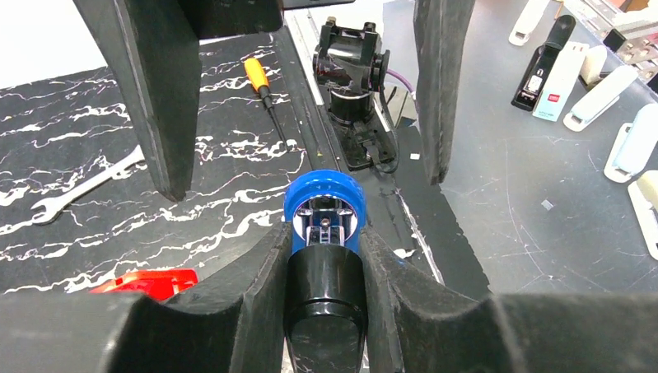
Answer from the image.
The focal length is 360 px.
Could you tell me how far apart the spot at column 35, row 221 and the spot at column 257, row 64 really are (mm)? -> 386
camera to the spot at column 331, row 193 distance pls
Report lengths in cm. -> 15.0
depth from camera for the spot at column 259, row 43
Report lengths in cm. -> 64.1
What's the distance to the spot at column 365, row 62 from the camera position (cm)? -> 41.0
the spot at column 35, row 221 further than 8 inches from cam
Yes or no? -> Yes.
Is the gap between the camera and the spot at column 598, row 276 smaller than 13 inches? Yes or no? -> No.
